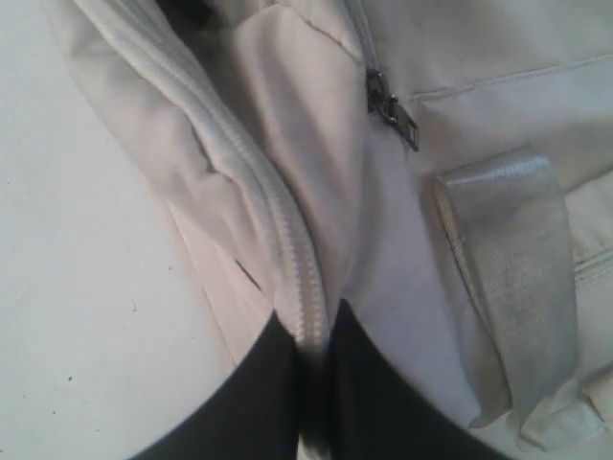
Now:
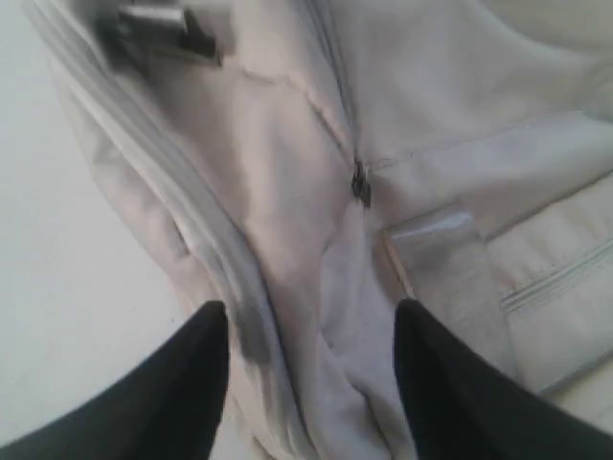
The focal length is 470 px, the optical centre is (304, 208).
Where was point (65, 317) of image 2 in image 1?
[45, 260]
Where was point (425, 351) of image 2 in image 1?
on the gripper
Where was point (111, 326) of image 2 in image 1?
[96, 273]
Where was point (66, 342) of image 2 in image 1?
[45, 288]
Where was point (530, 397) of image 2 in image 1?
on the gripper
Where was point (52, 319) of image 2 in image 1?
[29, 261]
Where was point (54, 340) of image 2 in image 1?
[31, 285]
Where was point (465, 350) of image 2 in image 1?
on the gripper
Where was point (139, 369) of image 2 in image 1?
on the gripper
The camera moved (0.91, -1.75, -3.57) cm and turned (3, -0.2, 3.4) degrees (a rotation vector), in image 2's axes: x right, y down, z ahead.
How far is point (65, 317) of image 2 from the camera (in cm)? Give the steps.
In image 1: (45, 260)
Lens distortion: small
With the camera's turn undone = (45, 260) rotated by (-3, 0.2, -3.4) degrees = (49, 300)
Disparity in y = 300 - 317 = -17 px
Pixels from centre = 300 - 208 = 92 px
Depth = (focal length * move down - pixels from centre * move ahead) / disparity = (470 * (-1.75) - 92 * (-3.57)) / (-17) = (-822.5 - (-328.44)) / (-17) = -494.06 / (-17) = 29.1 cm
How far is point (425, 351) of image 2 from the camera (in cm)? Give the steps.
In image 1: it moves with the camera, so can't triangulate
Depth by eye ≈ 9.4 cm
